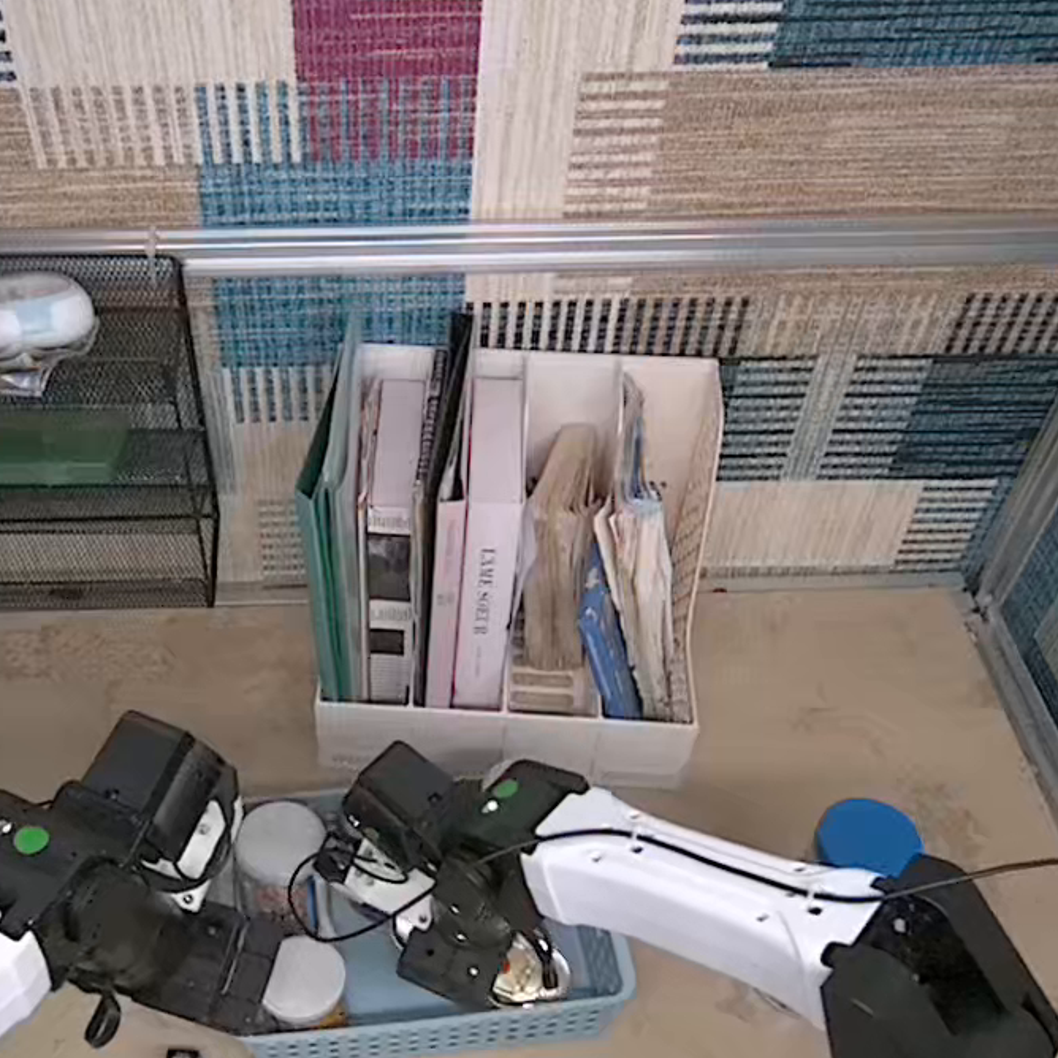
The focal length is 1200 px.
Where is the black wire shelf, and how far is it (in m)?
(53, 447), 1.048 m
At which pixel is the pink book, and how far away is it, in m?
(477, 575), 0.977 m
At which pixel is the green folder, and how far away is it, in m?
(328, 491), 0.867 m
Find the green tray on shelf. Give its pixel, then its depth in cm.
(10, 447), 104.1 cm
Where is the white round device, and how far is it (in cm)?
(13, 312), 87.6 cm
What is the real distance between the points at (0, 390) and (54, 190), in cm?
22.3
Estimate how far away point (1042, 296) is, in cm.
103.0
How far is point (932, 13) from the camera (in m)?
0.85
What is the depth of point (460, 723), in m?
1.04
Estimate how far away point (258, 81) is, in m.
0.87
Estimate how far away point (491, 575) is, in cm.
97.7
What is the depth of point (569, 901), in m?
0.63
